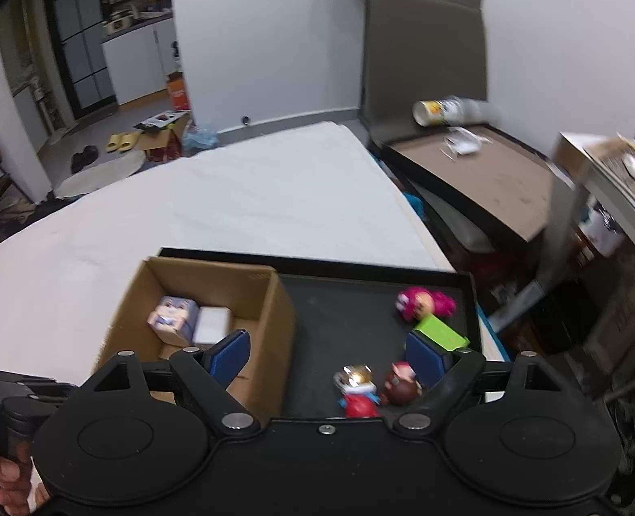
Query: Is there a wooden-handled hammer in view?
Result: no
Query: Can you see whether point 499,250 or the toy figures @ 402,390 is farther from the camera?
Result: point 499,250
